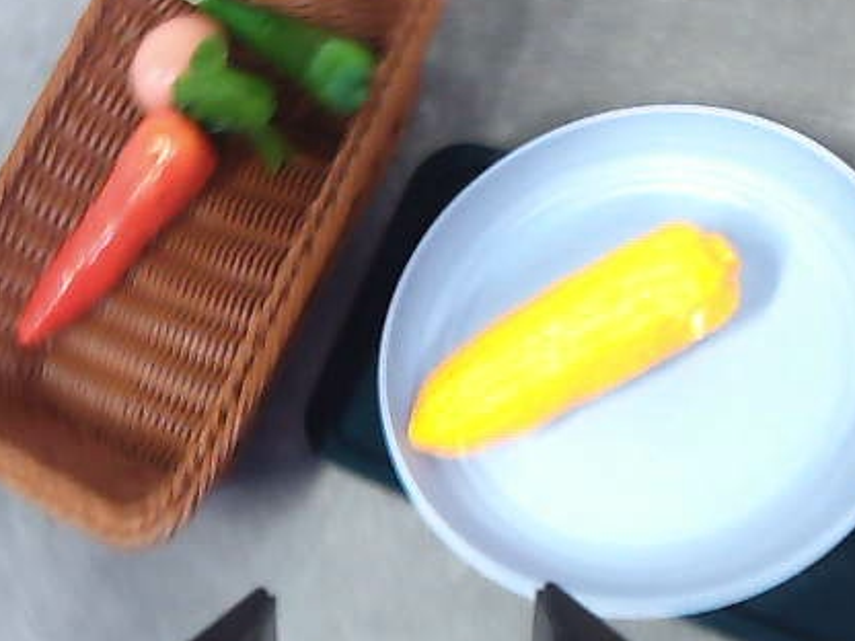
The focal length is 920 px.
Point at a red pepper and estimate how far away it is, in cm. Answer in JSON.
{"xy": [165, 165], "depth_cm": 43.3}
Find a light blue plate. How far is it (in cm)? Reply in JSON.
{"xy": [712, 477], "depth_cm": 33.9}
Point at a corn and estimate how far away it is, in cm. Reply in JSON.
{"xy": [621, 315], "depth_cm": 32.7}
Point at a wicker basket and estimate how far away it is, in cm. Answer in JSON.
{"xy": [114, 426], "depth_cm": 43.8}
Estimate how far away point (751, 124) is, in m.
0.349
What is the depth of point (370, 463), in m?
0.392
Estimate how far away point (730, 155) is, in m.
0.357
